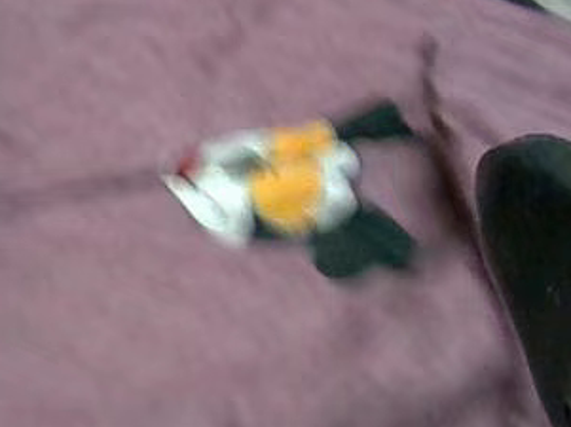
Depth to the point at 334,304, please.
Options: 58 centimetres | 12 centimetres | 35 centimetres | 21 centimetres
35 centimetres
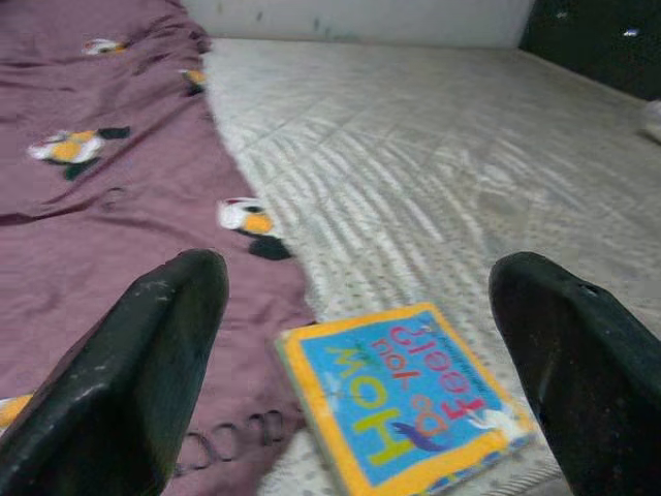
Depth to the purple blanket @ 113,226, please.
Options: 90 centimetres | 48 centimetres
48 centimetres
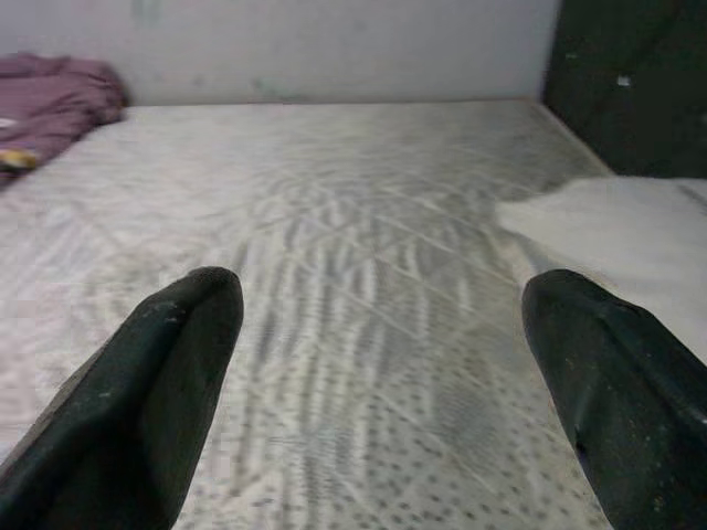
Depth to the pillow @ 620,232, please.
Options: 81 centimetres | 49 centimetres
49 centimetres
